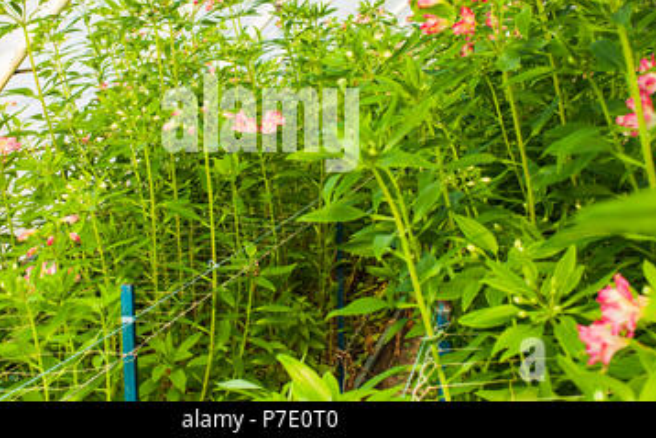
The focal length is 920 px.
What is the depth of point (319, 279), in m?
2.360
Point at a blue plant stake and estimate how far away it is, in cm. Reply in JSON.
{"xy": [339, 306], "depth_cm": 229.1}
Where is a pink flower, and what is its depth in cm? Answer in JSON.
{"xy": [622, 306], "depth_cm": 96.0}
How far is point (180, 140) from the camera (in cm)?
200.8
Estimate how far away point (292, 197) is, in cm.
245.1
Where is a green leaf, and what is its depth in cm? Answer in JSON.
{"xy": [361, 306], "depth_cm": 142.4}
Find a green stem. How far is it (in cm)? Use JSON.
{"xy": [211, 275], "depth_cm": 194.0}
